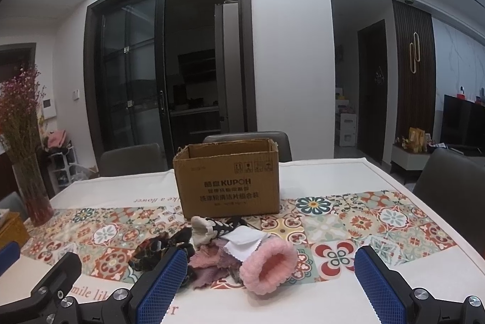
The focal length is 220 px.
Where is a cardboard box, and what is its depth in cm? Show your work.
Position in the image: (226, 179)
Edges: (176, 181), (278, 175)
Apparent size = √((278 - 176)² + (181 - 175)²) = 102 px
Real size ≈ 22.9 cm
Depth = focal length · real size / apparent size = 220 · 22.9 / 102 = 49.4 cm
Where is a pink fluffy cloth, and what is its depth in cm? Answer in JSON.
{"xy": [271, 264], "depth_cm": 31.0}
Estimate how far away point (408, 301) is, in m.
0.062
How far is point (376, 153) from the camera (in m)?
3.011
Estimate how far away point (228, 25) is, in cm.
140.6
